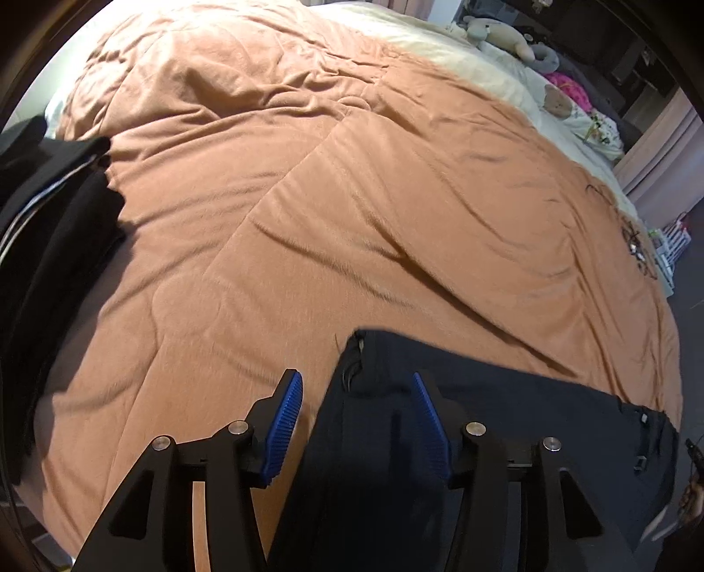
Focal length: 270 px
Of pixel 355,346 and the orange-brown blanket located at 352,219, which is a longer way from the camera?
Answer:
The orange-brown blanket located at 352,219.
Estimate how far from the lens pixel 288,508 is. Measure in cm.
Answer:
12.0 cm.
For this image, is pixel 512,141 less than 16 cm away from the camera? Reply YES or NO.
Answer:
NO.
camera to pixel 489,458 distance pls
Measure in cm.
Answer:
5.9 cm.
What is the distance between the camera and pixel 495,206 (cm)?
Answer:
28.5 cm.
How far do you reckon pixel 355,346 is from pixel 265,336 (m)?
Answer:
0.058 m.
